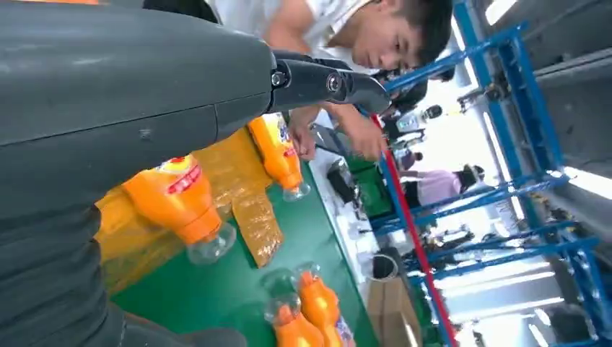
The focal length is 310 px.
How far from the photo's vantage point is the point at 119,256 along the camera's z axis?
315mm

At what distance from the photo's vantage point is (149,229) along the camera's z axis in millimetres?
358

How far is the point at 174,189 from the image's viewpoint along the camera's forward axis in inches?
13.10

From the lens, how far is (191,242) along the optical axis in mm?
358

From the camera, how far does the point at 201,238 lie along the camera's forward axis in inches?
14.23

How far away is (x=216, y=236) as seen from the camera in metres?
0.378

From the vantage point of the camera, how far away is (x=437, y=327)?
2.669 meters

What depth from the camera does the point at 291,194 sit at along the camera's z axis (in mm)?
666

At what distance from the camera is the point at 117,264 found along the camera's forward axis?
308mm
